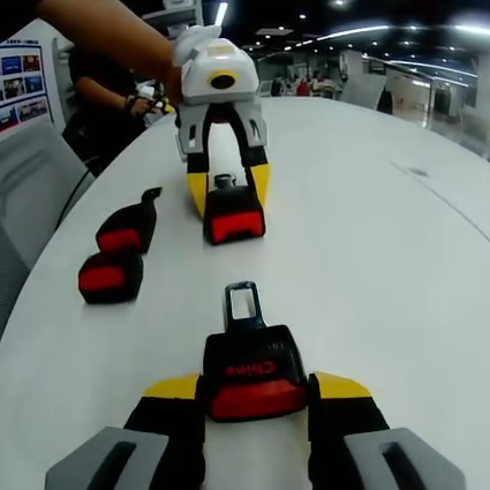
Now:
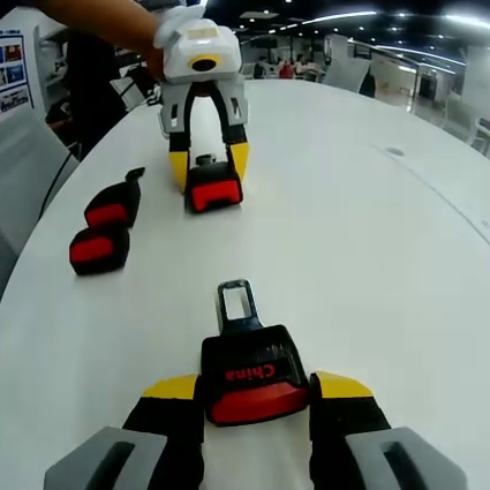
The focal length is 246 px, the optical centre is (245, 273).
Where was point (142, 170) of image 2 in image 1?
[159, 190]
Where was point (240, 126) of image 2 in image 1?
[260, 147]
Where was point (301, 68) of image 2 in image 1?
[318, 85]
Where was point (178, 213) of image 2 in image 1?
[196, 241]
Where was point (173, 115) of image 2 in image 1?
[191, 136]
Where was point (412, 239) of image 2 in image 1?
[439, 269]
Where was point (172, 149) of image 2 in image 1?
[190, 170]
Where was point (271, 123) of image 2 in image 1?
[291, 143]
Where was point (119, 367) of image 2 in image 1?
[129, 406]
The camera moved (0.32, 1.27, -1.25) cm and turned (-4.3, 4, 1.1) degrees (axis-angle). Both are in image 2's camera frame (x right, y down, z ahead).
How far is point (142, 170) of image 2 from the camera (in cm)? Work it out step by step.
Same point in image 1: (159, 190)
Lens distortion: too large to triangulate
Depth by eye: about 31.0 cm
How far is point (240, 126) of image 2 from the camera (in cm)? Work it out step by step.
Same point in image 1: (260, 147)
Lens distortion: too large to triangulate
Depth by eye: about 23.3 cm
